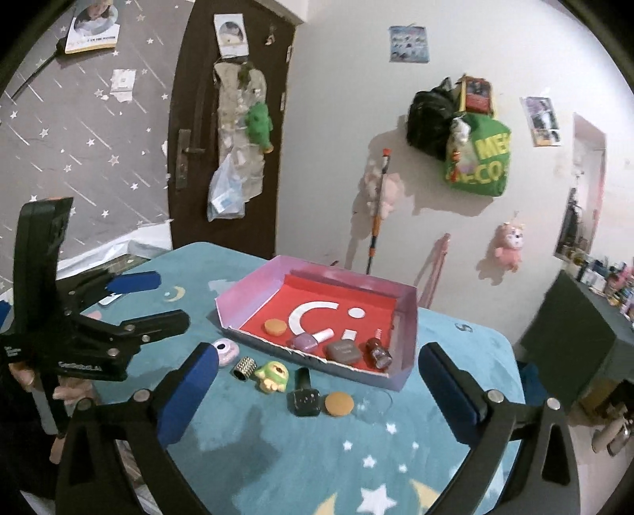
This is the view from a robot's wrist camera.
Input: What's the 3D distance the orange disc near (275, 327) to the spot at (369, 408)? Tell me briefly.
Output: About 0.200 m apart.
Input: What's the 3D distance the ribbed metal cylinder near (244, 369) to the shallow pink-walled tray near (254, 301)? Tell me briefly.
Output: About 0.181 m apart.
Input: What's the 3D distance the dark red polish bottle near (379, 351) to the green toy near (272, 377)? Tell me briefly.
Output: About 0.165 m apart.
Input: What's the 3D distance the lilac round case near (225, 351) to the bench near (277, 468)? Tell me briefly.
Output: About 0.188 m apart.
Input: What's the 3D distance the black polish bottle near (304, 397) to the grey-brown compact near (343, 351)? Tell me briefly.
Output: About 0.106 m apart.
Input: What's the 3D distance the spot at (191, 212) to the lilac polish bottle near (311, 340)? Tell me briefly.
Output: About 0.880 m apart.
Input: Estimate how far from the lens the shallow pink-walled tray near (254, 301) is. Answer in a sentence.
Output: The shallow pink-walled tray near (254, 301) sits about 0.471 m away.
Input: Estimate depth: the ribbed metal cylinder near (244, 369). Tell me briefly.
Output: Estimated at 0.309 m.
